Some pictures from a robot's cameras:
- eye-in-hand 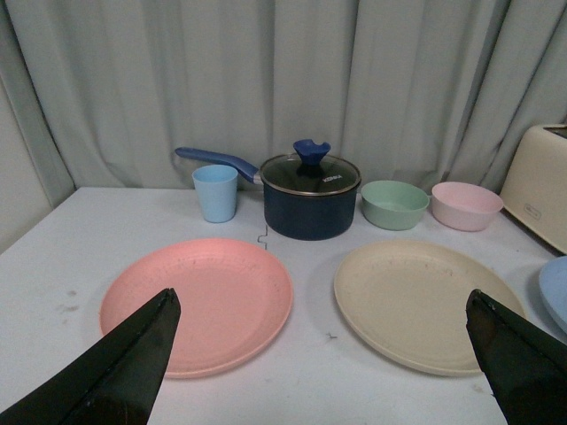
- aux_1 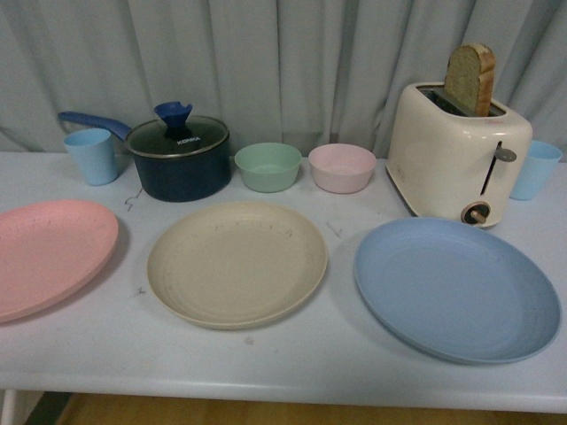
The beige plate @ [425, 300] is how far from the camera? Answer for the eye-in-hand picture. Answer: approximately 454 millimetres
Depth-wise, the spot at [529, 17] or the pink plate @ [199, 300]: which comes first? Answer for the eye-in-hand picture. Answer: the pink plate @ [199, 300]
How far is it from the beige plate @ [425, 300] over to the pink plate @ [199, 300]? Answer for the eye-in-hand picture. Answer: approximately 290 millimetres
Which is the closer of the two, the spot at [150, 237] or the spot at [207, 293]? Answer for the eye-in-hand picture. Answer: the spot at [207, 293]
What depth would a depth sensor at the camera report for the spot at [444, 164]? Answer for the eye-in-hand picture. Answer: approximately 671 millimetres
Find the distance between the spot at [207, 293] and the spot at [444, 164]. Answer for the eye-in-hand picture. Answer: approximately 498 millimetres
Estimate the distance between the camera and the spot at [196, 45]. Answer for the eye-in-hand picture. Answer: approximately 547 millimetres
